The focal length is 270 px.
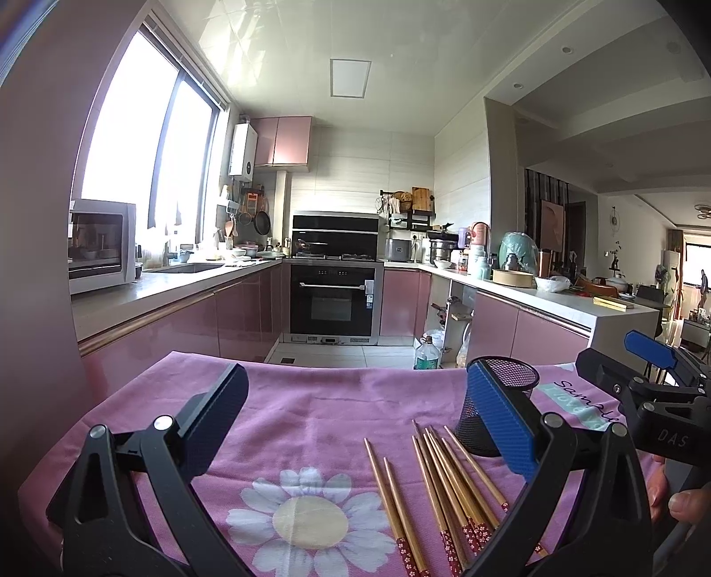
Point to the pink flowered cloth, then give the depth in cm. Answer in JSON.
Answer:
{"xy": [311, 400], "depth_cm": 35.3}

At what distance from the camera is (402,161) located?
2.816 m

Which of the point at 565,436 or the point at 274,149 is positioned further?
the point at 274,149

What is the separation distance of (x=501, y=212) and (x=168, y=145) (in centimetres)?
238.2

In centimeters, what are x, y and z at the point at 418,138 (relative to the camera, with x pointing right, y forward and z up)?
(71.6, 277.4, 169.4)

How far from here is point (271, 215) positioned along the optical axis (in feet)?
9.113

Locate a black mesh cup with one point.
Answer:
(475, 432)

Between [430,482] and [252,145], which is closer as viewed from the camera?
[430,482]

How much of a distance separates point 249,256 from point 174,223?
881 mm

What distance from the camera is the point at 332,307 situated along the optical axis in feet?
8.022

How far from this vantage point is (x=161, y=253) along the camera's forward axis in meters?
1.196

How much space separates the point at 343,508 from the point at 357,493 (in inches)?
0.91

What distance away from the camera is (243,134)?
2.111 metres

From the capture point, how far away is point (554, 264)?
10.231 feet

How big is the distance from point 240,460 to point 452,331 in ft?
5.811

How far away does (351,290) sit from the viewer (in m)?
2.427

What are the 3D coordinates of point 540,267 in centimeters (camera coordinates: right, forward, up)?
(93.6, 116.3, 9.0)

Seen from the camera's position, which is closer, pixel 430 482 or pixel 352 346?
pixel 430 482

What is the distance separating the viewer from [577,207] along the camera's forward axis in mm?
3139
